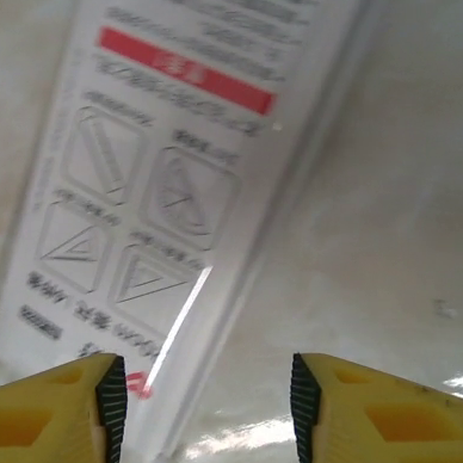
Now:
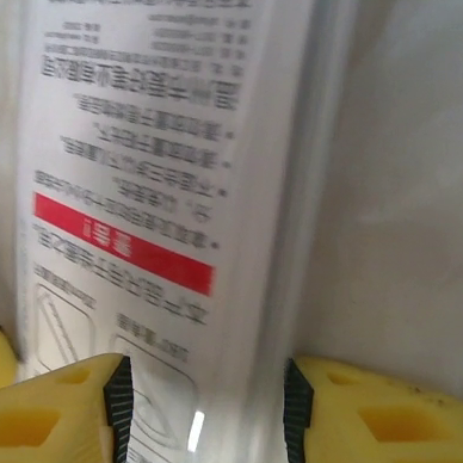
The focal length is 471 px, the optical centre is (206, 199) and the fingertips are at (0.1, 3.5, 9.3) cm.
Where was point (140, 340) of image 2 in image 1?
[194, 149]
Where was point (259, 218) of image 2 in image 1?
[315, 65]
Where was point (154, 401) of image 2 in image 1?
[195, 199]
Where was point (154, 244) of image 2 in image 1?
[226, 74]
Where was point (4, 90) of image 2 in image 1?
out of view
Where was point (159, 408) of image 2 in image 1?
[198, 204]
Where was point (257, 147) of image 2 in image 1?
[331, 15]
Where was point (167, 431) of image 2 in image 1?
[201, 221]
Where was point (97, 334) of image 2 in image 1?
[148, 147]
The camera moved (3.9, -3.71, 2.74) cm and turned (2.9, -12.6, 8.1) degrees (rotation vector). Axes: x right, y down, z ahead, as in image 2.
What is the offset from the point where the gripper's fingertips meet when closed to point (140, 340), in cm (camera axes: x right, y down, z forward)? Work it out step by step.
Match in image 1: (194, 149)
Lens distortion: small
Without the rotation = (194, 149) rotated by (-2.9, 12.6, -8.1) degrees = (293, 167)
Disparity in y = 167 - 340 = -173 px
Pixels from centre = 167 - 199 = -32 px
Depth = (focal length * move down - pixels from centre * move ahead) / disparity = (471 * (-3.71) - (-32) * 2.74) / (-173) = (-1747.41 - (-87.68)) / (-173) = -1659.73 / (-173) = 9.6 cm
Right of the camera = (x - centre x) * depth / focal length = (140 - 206) * 9.6 / 471 = -1.3 cm
Down from the camera = (y - centre y) * depth / focal length = (340 - 199) * 9.6 / 471 = 2.9 cm
Offset = (right, down, depth) - fingertips = (-1.3, 2.9, 9.6) - (0.1, 3.5, 9.3) = (-1.4, -0.6, 0.3) cm
If I closed now, would that point be between the fingertips? maybe
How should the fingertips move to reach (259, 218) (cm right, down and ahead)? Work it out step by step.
Match in image 1: (315, 65)
Lens distortion: small
Without the rotation = (315, 65) rotated by (-2.9, 12.6, -8.1) degrees = (409, 59)
Disparity in y = 59 - 218 = -159 px
Pixels from centre = 59 - 199 = -140 px
Depth = (focal length * move down - pixels from centre * move ahead) / disparity = (471 * (-3.71) - (-140) * 2.74) / (-159) = (-1747.41 - (-383.6)) / (-159) = -1363.81 / (-159) = 8.6 cm
Right of the camera = (x - centre x) * depth / focal length = (259 - 206) * 8.6 / 471 = 1.0 cm
Down from the camera = (y - centre y) * depth / focal length = (218 - 199) * 8.6 / 471 = 0.3 cm
Offset = (right, down, depth) - fingertips = (1.0, 0.3, 8.6) - (0.1, 3.5, 9.3) = (0.9, -3.2, -0.7) cm
If I closed now, would that point be between the fingertips? no
